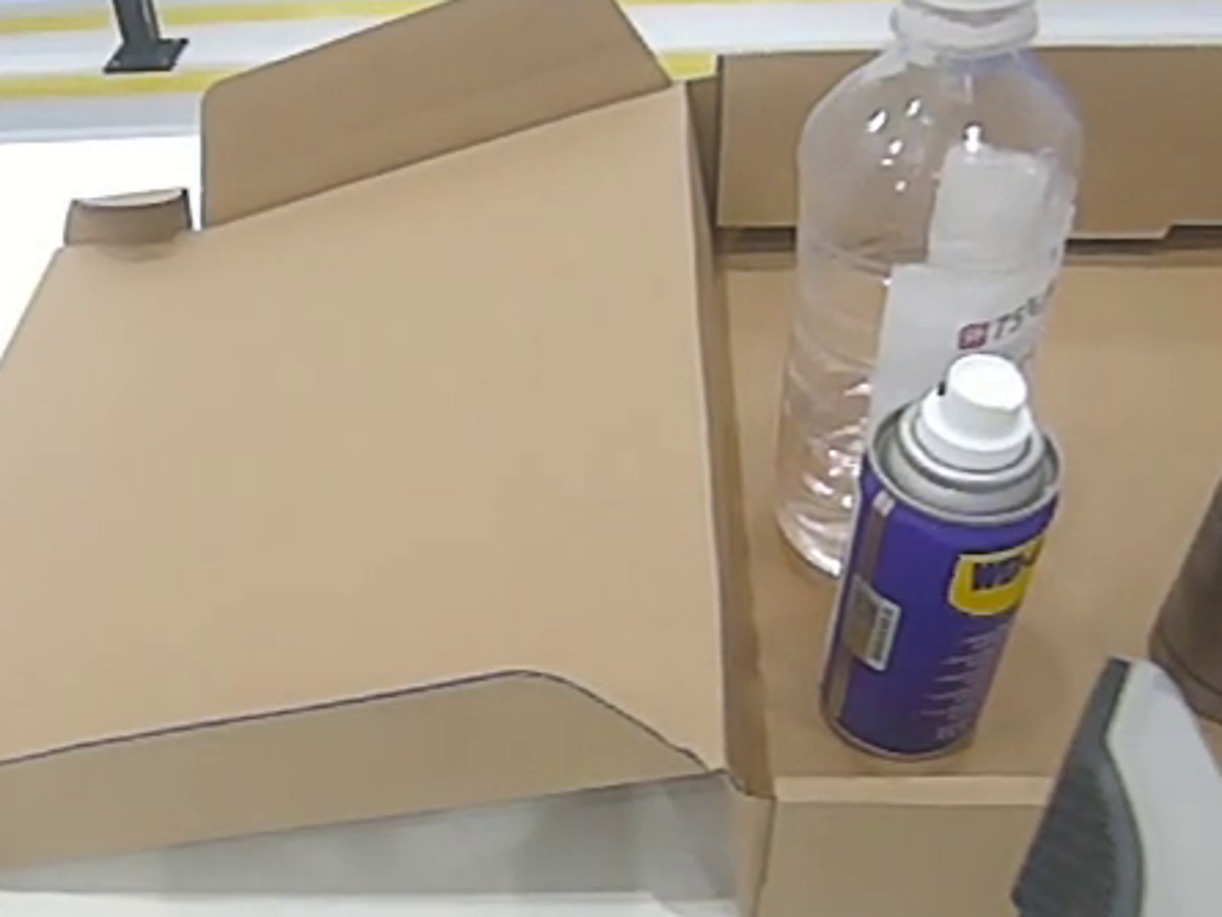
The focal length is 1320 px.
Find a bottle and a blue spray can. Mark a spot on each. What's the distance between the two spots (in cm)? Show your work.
Bottle: pixel (935, 174), depth ≈ 30.0 cm
Blue spray can: pixel (959, 484), depth ≈ 28.9 cm
Offset across the image ≈ 7.2 cm
Depth offset = 30.0 - 28.9 = 1.1 cm
Straight-line distance = √(offset across the image² + depth offset²) = √(7.2² + 1.1²) = 7.3 cm
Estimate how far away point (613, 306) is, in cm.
40.6
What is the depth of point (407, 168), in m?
0.52
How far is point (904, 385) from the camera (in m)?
0.33
